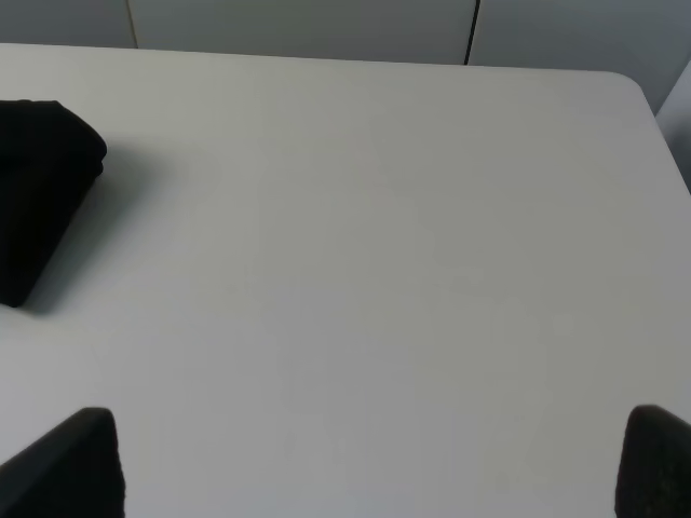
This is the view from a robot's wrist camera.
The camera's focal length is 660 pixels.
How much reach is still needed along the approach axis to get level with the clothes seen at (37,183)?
The clothes seen at (37,183): 332 mm.

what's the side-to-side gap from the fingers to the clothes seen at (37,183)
I'd say 198 mm to the left.

